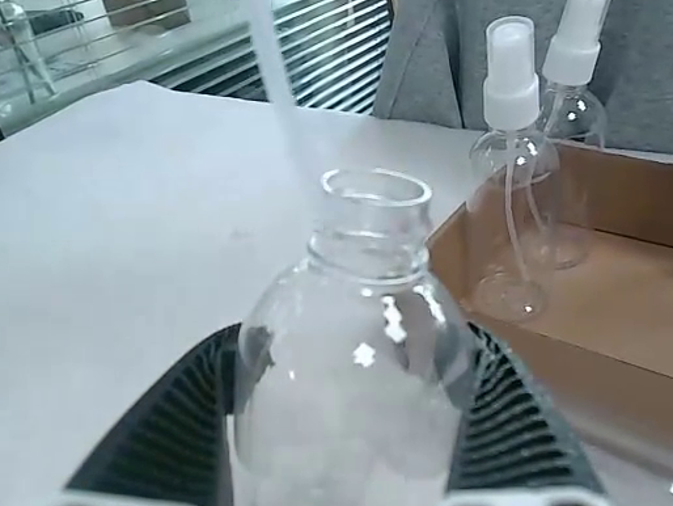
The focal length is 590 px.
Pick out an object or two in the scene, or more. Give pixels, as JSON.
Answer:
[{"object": "thin dip tube", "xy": [269, 45]}, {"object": "uncapped bottle", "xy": [372, 256]}]

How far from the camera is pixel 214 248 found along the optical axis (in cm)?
41.2

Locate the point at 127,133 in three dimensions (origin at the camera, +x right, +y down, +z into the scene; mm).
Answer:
(-214, -123, 613)

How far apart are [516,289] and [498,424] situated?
9.66 inches

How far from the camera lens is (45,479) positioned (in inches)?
10.97

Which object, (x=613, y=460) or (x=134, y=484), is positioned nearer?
(x=134, y=484)

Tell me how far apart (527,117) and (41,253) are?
1.166 ft

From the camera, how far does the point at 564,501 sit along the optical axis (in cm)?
7.7

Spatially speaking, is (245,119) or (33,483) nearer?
(33,483)

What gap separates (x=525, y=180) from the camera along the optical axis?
285 mm

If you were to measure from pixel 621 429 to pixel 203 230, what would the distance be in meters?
0.304

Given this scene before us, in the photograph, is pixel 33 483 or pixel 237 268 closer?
pixel 33 483

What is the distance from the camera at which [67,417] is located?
12.04 inches

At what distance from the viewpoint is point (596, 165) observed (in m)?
0.350

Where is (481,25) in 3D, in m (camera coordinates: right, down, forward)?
(0.120, -0.188, 0.483)

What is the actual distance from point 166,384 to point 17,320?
1.059ft

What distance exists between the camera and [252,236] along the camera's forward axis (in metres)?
0.420

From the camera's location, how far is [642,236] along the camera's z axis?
1.171ft
